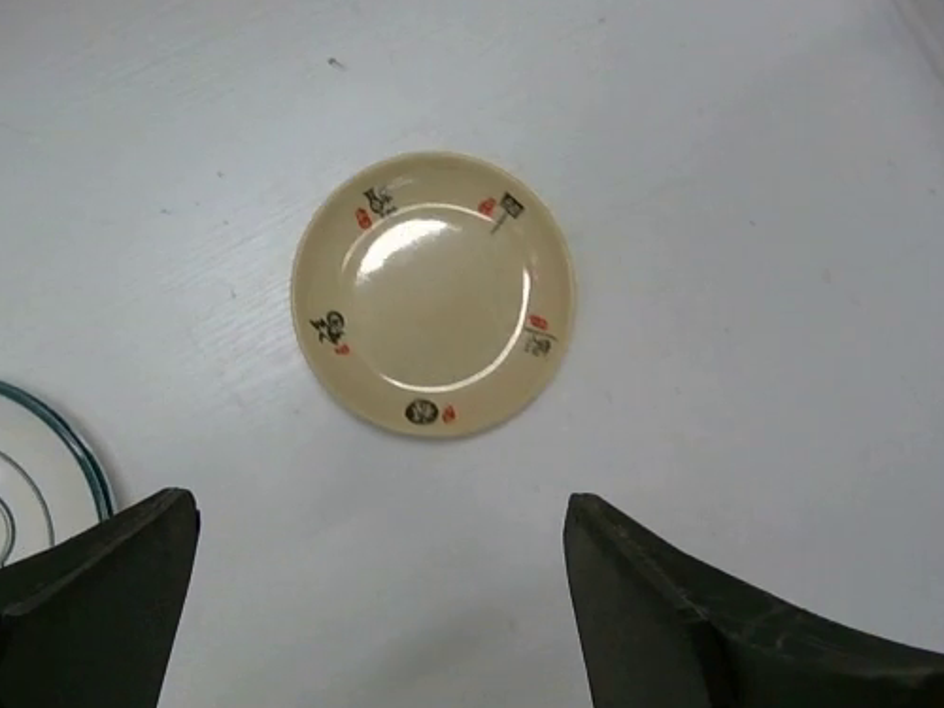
Suppose you drive the end effector forward by 10 centimeters. Would you still come up short of the tan plate at [431, 280]?
(A) Yes
(B) No
(A)
Which way is the tan plate at [431, 280] from the gripper, left or right?
(A) right
(B) left
(A)
